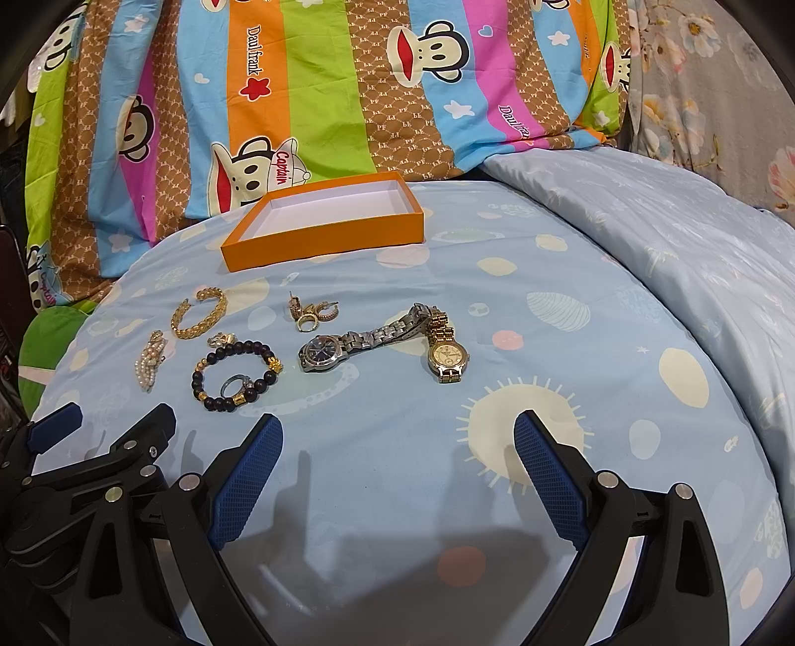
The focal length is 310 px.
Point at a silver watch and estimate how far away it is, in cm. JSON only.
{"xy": [324, 351], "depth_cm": 18.6}
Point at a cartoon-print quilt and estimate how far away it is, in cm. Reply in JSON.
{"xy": [197, 108], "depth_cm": 40.0}
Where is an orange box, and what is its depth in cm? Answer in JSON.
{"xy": [335, 207], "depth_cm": 40.3}
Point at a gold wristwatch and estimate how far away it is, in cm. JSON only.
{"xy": [448, 360], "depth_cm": 17.3}
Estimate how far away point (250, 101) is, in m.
0.443
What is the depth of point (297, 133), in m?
0.490
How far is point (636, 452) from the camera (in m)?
0.118
